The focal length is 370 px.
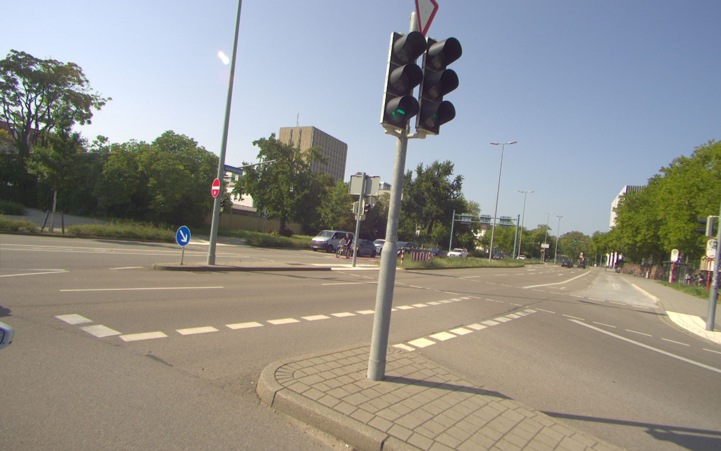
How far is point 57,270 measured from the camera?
28.3ft

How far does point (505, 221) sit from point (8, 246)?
61.4 metres

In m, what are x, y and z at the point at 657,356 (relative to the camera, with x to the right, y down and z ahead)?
(5.50, 2.16, 6.90)

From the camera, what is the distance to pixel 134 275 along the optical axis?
29.6 ft

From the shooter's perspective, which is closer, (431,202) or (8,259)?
(8,259)

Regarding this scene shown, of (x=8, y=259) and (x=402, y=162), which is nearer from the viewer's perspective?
(x=402, y=162)

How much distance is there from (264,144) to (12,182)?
28.3m

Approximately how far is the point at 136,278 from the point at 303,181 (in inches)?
1348

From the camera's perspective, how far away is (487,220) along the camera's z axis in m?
63.6

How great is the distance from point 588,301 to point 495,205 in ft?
82.5

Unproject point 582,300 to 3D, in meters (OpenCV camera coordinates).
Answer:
(8.21, 2.33, 13.82)

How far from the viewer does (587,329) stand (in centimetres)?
859

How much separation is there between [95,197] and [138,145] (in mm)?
9103

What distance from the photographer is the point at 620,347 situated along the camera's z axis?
7144mm

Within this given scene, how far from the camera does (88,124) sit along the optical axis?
49.9 metres

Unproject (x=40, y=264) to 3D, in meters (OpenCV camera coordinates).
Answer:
(-8.06, 0.69, 9.28)

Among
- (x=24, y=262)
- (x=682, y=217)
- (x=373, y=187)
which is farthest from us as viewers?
(x=682, y=217)

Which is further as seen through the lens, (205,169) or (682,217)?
(682,217)

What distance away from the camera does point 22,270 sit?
808 centimetres

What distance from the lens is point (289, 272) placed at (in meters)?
13.3

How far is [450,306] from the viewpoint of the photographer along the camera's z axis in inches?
369

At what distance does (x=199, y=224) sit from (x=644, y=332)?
124ft

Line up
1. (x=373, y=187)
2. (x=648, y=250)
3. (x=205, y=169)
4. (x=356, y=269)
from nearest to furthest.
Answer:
1. (x=356, y=269)
2. (x=373, y=187)
3. (x=205, y=169)
4. (x=648, y=250)
